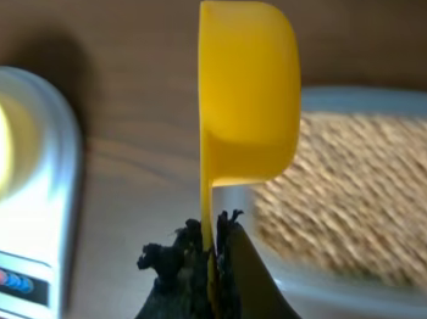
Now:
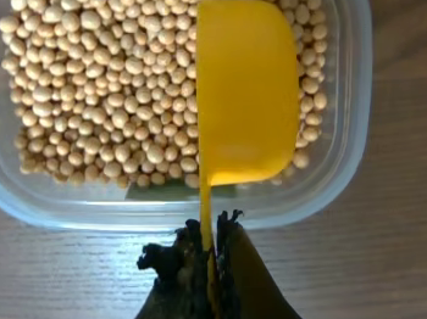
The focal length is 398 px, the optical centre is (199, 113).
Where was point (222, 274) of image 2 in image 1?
on the gripper
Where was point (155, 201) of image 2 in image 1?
[356, 288]
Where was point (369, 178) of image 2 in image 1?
out of view
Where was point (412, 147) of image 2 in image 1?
out of view
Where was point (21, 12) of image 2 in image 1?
hidden
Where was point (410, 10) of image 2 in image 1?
out of view
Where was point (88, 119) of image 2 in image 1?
[307, 217]
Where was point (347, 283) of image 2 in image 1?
out of view
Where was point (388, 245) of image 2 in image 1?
out of view
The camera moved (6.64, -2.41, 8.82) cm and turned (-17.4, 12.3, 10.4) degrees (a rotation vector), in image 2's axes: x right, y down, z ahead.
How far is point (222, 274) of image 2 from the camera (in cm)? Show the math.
In image 1: it moves with the camera, so can't triangulate
Depth ≈ 7.1 cm
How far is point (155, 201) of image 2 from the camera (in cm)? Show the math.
In image 1: (356, 288)
Lens distortion: small
Without the rotation = (356, 288) rotated by (17.4, -12.3, -10.4) degrees = (271, 132)
Disparity in x = 271 − 155 = 116 px
Pixels from centre = 271 − 199 = 72 px
Depth = (focal length × move right − pixels from centre × move ahead) / disparity = (398 × 6.64 − 72 × 8.82) / 116 = (2642.72 − 635.04) / 116 = 2007.68 / 116 = 17.3 cm
